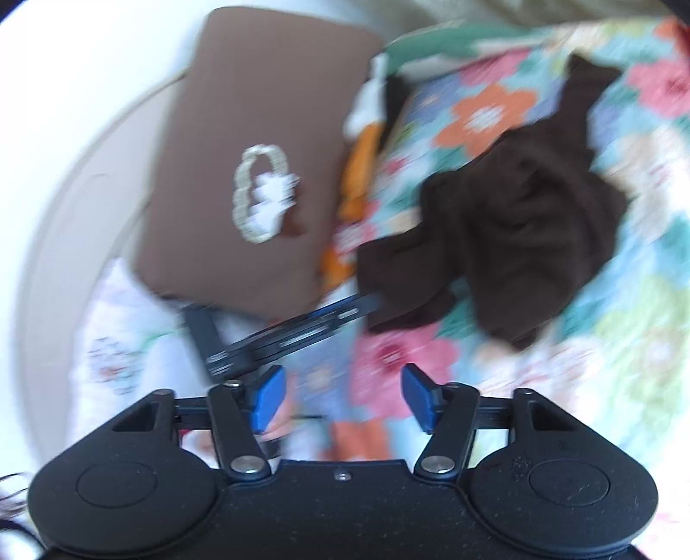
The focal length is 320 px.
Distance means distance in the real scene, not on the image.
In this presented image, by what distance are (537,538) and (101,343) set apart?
0.626m

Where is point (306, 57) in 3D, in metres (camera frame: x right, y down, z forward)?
(-0.067, -0.456, 0.476)

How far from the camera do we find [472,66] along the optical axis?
1.535 feet

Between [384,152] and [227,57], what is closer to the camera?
[227,57]

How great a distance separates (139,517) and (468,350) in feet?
1.144

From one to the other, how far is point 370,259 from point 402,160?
22.1 centimetres

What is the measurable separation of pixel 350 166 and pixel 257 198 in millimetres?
162

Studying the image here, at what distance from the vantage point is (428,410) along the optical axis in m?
0.090

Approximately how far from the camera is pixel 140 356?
0.474 meters

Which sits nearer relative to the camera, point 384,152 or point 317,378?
point 317,378

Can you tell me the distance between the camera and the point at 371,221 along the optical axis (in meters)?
0.533

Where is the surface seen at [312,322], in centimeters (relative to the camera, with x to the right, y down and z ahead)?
(-2.8, 2.1, 29.8)

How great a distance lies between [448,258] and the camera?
0.397 m

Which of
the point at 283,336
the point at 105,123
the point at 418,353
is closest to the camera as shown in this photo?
the point at 283,336

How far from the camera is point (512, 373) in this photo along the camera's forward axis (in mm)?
287

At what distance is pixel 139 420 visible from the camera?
73 mm

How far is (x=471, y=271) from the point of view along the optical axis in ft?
1.139

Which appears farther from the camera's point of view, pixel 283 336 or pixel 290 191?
pixel 290 191

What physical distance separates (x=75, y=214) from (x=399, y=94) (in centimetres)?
69.0

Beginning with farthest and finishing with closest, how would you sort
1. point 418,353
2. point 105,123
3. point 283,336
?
point 105,123 > point 418,353 > point 283,336

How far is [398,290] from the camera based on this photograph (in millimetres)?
408

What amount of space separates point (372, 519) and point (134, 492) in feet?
0.141

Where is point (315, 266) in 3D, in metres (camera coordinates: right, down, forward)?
(-0.047, -0.056, 0.551)
